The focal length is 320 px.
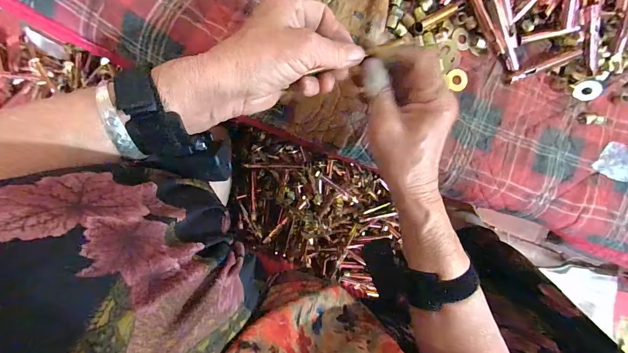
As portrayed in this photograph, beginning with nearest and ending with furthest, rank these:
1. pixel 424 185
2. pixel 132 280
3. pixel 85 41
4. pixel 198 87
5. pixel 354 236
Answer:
1. pixel 132 280
2. pixel 198 87
3. pixel 424 185
4. pixel 85 41
5. pixel 354 236

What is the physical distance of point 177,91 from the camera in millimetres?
211

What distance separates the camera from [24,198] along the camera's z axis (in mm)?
127

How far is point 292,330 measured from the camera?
0.262 m

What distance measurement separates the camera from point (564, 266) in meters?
0.967

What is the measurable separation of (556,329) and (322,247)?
0.385 m

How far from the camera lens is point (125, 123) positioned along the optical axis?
0.691ft

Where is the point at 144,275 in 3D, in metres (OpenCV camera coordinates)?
(-0.068, 0.040, 0.129)

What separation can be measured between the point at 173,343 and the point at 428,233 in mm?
213

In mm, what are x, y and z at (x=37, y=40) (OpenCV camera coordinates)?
(-559, -274, 653)

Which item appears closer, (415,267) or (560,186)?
(415,267)

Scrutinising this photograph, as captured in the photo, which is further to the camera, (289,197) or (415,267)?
(289,197)

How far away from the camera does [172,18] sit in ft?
1.030

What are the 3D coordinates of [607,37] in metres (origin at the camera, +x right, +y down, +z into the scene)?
(0.341, -0.162, 0.375)

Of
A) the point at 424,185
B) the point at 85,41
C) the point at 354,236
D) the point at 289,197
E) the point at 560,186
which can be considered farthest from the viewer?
the point at 354,236

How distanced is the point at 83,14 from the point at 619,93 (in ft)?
1.962

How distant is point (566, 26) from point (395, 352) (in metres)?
0.385

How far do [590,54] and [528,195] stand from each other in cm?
17.3

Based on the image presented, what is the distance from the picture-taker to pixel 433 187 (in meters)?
0.279

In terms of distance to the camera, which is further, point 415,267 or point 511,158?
point 511,158

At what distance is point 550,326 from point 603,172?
0.200 m

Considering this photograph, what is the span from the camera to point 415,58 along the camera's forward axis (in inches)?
9.77

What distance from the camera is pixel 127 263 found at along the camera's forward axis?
12.5 centimetres
